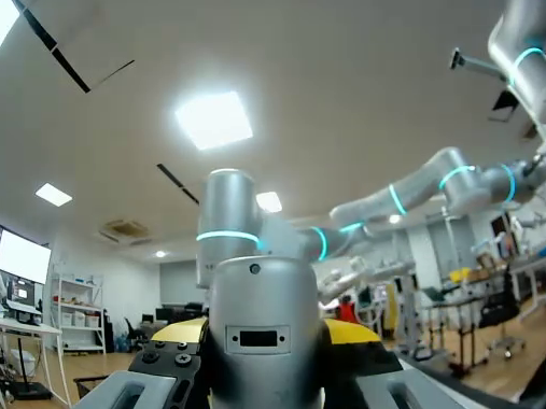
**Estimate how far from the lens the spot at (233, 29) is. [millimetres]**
Maybe 1254 millimetres.

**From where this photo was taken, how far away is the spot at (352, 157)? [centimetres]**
That's 276.1 centimetres.

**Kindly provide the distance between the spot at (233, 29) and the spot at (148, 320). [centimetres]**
Roughly 601.8 centimetres.

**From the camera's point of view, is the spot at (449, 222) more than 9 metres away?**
No

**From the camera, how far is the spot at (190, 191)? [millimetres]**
It's about 3038 millimetres away.

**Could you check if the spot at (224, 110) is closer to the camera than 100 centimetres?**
No

